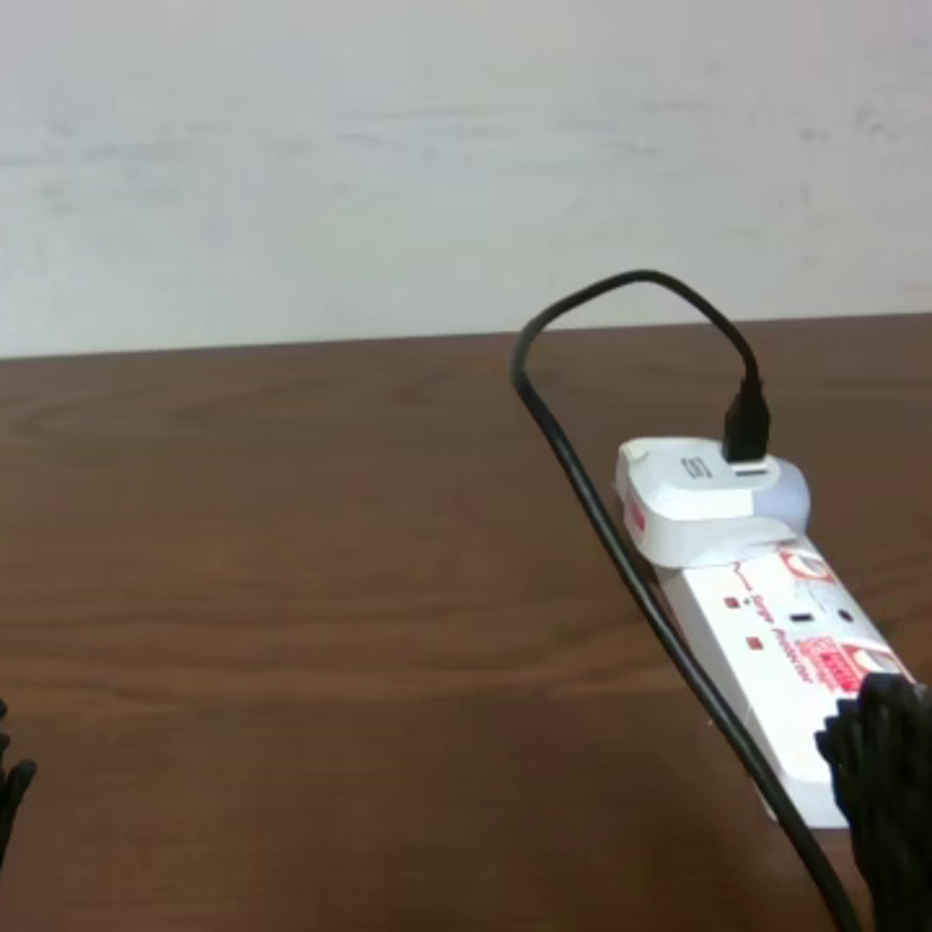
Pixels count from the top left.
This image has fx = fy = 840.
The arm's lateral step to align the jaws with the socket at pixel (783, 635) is 14 cm to the right.
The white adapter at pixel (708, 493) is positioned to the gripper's right.
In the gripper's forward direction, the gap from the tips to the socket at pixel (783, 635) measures 18 cm.
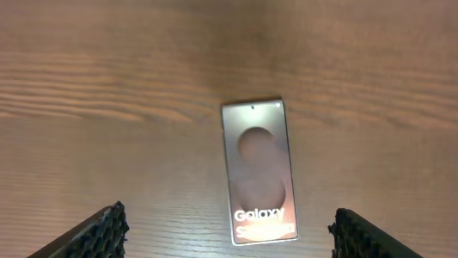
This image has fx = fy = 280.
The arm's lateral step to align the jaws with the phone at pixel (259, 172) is 3 cm to the right.
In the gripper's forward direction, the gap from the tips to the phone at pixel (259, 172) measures 20 cm.
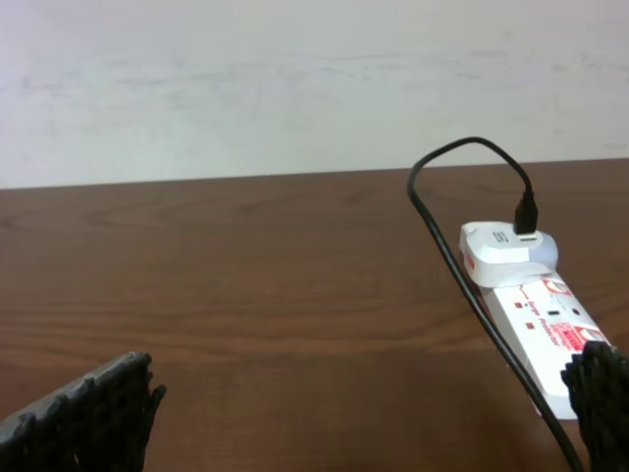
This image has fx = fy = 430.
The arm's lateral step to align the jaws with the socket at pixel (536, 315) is 14 cm to the right.
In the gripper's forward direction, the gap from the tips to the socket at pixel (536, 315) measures 19 cm.
